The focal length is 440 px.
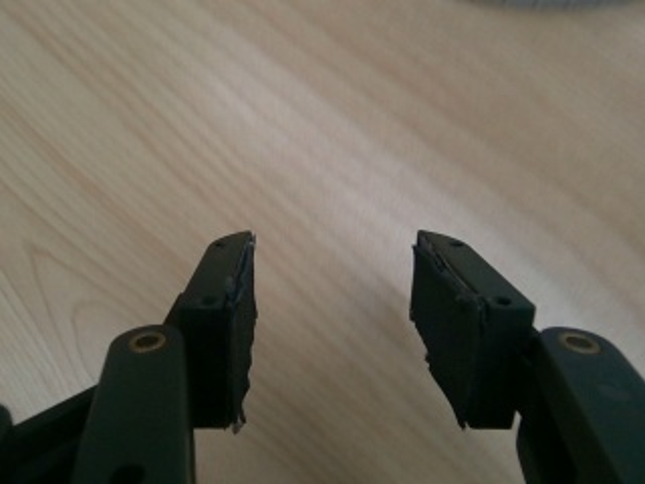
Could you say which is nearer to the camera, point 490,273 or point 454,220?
point 490,273

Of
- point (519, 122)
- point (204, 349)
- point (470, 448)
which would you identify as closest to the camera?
point (204, 349)

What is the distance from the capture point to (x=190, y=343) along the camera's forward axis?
7.3 cm

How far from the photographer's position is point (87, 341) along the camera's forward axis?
0.14 metres

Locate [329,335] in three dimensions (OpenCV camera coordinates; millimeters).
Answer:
(2, 29, 136)

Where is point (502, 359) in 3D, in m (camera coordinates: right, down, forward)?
(0.030, 0.020, 0.074)

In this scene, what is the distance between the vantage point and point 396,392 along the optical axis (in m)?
0.13

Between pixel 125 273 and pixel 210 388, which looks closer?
pixel 210 388

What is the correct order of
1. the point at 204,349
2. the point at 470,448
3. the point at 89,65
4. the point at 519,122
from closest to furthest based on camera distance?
the point at 204,349
the point at 470,448
the point at 519,122
the point at 89,65

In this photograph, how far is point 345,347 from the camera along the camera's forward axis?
13.5 centimetres

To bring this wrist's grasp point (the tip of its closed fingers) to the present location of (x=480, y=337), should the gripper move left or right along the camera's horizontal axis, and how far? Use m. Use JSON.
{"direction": "right", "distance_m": 0.023}

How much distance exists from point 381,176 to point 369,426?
78 millimetres

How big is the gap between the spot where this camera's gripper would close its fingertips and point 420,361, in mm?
44

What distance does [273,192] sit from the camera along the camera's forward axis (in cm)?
14.8

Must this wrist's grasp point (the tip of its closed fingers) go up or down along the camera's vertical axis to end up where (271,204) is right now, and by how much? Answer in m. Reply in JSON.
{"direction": "up", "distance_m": 0.019}

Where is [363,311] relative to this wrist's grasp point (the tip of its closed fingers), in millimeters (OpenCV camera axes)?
(10, 15, 24)

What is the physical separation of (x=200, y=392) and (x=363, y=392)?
0.225ft

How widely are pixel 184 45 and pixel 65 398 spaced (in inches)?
5.26

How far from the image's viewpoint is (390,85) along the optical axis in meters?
0.15

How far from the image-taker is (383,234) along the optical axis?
0.14 meters

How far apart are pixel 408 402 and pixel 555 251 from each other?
0.06 meters

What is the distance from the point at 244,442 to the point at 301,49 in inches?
5.33

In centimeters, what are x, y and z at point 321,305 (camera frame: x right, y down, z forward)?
(0.0, 2.0, 13.9)

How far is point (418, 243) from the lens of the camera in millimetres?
104

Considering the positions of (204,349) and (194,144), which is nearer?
(204,349)

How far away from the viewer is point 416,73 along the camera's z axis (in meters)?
0.15

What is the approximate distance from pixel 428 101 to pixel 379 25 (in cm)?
3.5
